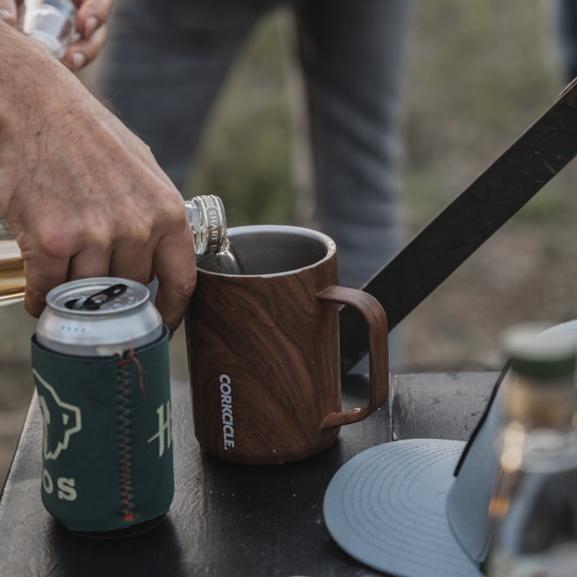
So how long's the bottle cap @ (540, 351)? Tell me briefly.
0.03 m or so.
Figure out the length of the aluminum can @ (105, 408). Answer in a sentence.
It's about 0.13 m long.
gripper aperture needed for the aluminum can @ (105, 408)? Tell me briefly.
0.07 m
Does the bottle cap @ (540, 351) or the wood-grain mug @ (274, 348) sit farther from the camera? Tell me briefly.
Probably the wood-grain mug.
